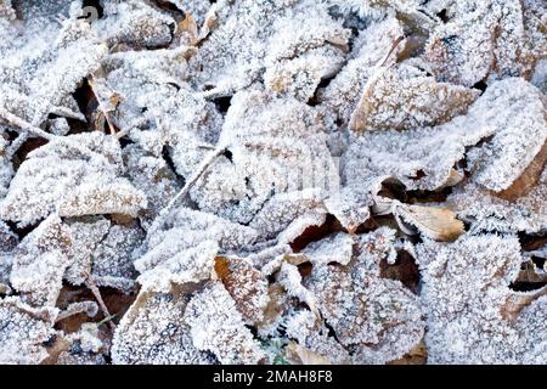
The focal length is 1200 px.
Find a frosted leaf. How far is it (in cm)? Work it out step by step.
Position in the image: (441, 147)
Edges: (327, 203), (536, 113)
Size in pixels = sqrt((536 - 327)^2 + (203 - 113)^2) = 228 px
True size ≈ 6.9 cm
Depth = focal length * true size / size in pixels = 1200 * 6.9 / 228 = 36.3 cm
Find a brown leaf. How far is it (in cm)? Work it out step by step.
Position in the image: (433, 221)
Edges: (398, 209), (463, 232)
Size in pixels = sqrt((463 - 398)^2 + (232 - 209)^2) = 69 px
True size ≈ 2.1 cm
Depth = focal length * true size / size in pixels = 1200 * 2.1 / 69 = 36.5 cm
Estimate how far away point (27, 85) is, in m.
0.378
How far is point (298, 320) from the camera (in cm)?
34.0
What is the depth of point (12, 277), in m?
0.342
